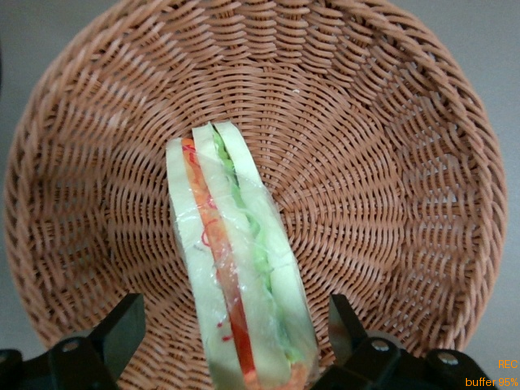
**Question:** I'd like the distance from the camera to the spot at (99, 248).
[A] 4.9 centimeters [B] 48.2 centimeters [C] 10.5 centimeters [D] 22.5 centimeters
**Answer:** [D]

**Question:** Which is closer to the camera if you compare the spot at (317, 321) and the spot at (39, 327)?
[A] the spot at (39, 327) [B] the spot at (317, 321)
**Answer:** [A]

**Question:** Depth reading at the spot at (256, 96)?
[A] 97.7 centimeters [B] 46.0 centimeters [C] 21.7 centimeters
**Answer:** [C]

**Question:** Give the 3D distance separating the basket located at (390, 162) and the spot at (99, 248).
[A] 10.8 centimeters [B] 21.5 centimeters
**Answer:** [B]

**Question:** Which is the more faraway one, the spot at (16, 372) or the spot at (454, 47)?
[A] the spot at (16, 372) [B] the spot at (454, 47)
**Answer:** [B]

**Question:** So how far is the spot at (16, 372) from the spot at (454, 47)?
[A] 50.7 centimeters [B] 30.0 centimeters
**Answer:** [B]

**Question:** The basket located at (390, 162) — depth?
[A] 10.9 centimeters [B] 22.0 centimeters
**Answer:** [B]

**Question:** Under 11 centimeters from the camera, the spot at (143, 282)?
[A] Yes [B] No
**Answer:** [B]

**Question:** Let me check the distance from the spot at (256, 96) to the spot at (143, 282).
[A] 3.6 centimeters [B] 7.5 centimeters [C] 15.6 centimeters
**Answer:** [C]

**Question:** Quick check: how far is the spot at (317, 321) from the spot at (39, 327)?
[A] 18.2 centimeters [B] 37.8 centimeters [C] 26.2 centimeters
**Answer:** [A]

